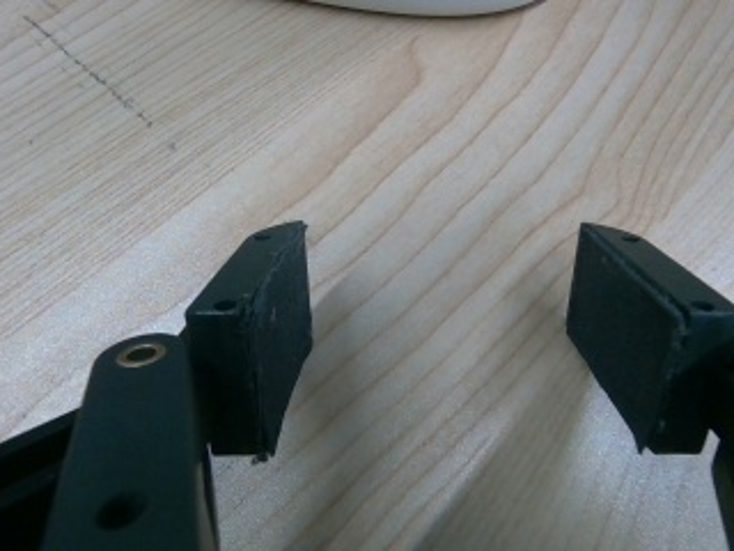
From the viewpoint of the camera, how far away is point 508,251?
11.4cm

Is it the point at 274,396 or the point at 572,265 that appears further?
the point at 572,265

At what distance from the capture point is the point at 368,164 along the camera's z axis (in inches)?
5.03

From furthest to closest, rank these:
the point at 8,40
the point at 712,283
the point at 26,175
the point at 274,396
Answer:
the point at 8,40
the point at 26,175
the point at 712,283
the point at 274,396

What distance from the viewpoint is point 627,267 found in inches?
2.98

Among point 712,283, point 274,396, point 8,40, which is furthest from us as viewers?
point 8,40

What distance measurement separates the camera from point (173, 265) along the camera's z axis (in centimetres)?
11.8

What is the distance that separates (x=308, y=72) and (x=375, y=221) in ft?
0.176

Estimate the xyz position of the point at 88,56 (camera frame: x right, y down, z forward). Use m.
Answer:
(-0.080, -0.064, 0.151)

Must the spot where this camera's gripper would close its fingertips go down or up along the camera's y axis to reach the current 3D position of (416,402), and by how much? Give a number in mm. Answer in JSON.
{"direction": "down", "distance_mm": 24}

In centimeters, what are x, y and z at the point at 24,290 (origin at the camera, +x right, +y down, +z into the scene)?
(-7.7, 0.3, 11.8)

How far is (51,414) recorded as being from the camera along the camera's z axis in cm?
10.5

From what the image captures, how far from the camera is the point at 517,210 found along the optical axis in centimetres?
11.9

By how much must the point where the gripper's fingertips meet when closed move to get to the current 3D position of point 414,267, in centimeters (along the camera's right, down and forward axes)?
(-0.8, -0.4, 0.4)

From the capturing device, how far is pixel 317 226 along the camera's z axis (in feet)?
0.396

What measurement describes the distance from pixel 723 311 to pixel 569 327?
4.3 cm

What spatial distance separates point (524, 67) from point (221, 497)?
132 millimetres

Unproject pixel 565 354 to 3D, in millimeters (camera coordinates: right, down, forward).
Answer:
(42, 17, 103)

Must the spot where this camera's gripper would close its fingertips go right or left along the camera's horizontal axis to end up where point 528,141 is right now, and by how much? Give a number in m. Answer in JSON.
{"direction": "right", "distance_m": 0.023}

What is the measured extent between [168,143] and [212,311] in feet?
0.273

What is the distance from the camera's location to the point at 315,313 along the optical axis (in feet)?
0.364

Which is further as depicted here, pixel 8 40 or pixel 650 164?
pixel 8 40

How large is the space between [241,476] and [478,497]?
0.148ft

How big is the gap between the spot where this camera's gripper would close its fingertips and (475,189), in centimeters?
2.8

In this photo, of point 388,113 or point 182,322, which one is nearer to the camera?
point 182,322

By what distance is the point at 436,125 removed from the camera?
0.132 m

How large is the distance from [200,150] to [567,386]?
4.18 inches
